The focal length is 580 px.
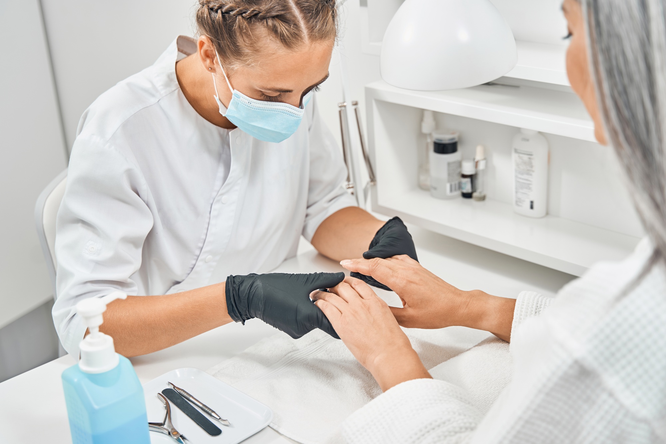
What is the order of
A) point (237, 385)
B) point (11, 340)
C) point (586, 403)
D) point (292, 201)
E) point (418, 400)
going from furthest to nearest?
point (11, 340)
point (292, 201)
point (237, 385)
point (418, 400)
point (586, 403)

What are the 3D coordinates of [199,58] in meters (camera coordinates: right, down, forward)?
(-0.26, -0.32, 1.13)

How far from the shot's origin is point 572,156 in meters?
1.31

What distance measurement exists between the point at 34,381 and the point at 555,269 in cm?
103

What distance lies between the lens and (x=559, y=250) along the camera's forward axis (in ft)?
4.00

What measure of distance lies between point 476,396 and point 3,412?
0.73 meters

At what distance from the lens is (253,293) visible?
100 centimetres

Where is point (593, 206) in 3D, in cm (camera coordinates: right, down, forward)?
(59, -3, 132)

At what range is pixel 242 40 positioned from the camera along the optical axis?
991 mm

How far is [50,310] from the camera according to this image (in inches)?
96.7

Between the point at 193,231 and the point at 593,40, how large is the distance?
2.87 feet

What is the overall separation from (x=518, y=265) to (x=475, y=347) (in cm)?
42

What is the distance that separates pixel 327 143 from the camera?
55.6 inches

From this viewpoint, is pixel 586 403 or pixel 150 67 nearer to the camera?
pixel 586 403

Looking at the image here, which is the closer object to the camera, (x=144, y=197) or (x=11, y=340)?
(x=144, y=197)

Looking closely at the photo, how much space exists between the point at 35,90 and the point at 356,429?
6.74ft

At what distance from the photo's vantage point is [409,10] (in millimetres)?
962

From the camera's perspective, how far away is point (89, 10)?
2.15 m

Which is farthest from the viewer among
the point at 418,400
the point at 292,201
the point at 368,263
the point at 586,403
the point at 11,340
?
the point at 11,340

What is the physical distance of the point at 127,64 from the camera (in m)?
2.18

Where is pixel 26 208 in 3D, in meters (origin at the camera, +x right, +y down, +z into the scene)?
(-1.17, -0.05, 2.23)

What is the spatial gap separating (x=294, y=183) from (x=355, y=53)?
538 millimetres

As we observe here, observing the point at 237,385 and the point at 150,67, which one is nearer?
the point at 237,385
